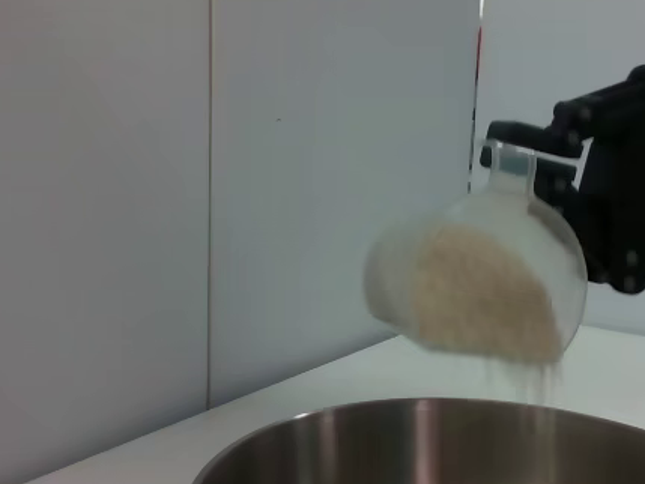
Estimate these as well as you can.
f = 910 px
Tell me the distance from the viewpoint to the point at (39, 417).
approx. 56.2 centimeters
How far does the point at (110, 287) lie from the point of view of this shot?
approx. 59.3 centimeters
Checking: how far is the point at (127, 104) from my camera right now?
approx. 58.3 centimeters
